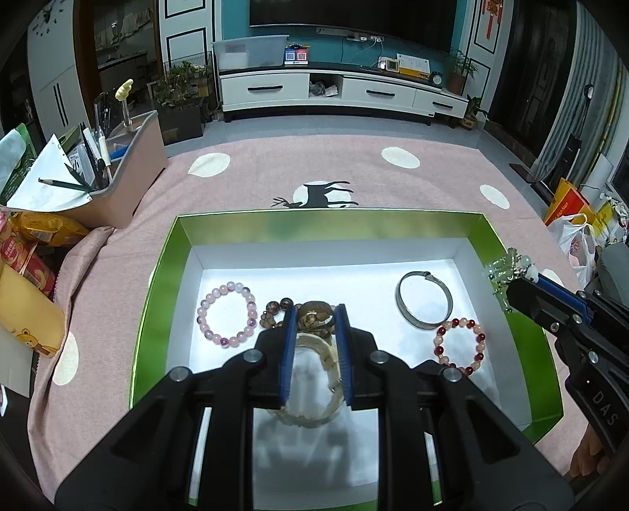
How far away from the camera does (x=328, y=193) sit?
305 millimetres

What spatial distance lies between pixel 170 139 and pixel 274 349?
171.4 centimetres

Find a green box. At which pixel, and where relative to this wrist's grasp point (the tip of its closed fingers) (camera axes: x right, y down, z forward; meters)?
(326, 225), offset (0.009, -0.053, 0.054)

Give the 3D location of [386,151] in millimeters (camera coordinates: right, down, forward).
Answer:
(130, -176, 397)

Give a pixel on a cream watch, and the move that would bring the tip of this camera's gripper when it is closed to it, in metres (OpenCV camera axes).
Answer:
[314,377], offset (0.000, 0.062, 0.034)

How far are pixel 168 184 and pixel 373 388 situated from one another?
0.367 metres

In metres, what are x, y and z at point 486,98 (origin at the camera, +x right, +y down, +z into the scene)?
(1.856, -1.626, 1.729)

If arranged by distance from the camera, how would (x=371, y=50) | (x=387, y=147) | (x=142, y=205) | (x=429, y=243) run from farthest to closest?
(x=371, y=50) > (x=387, y=147) > (x=142, y=205) > (x=429, y=243)

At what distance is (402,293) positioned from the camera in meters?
0.214

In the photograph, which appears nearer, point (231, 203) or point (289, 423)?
point (289, 423)

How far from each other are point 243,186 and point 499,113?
3.046 meters

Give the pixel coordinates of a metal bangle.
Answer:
[423,304]

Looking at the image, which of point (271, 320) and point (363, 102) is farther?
point (363, 102)

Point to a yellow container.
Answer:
(27, 311)

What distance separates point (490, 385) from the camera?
0.151 m

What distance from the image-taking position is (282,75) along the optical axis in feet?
4.196

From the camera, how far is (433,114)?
64.07 inches

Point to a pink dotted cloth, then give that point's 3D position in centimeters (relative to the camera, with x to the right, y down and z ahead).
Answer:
(412, 184), at (14.9, -9.8, 33.5)

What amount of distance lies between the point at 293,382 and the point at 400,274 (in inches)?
5.56

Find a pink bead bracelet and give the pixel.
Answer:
(227, 313)

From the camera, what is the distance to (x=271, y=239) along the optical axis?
190 mm

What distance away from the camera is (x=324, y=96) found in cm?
148.4

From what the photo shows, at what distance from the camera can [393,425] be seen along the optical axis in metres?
0.048
